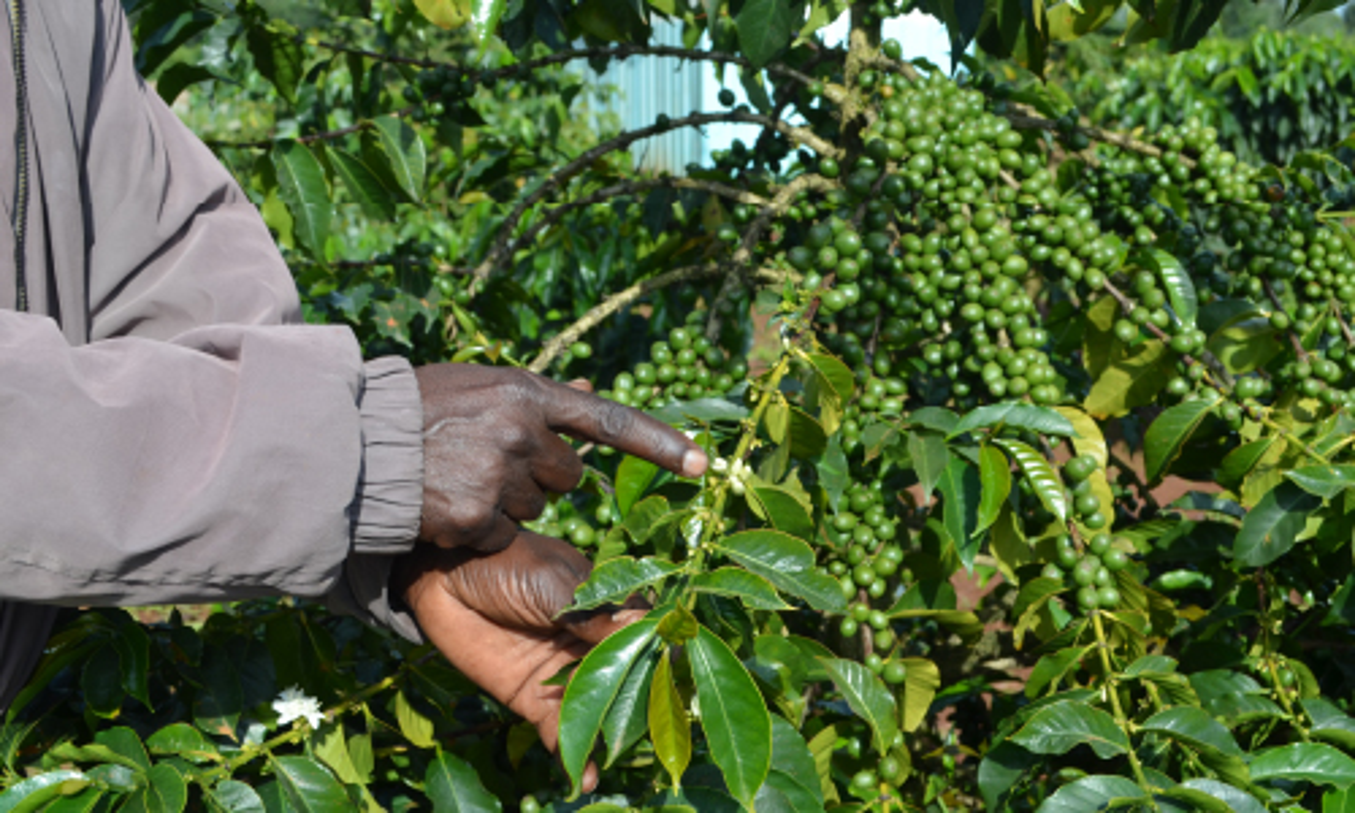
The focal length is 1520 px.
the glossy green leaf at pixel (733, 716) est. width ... 40 mm
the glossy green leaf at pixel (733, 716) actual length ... 111 mm
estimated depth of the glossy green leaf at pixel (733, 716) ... 939 mm
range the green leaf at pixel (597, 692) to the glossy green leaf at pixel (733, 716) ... 85 mm
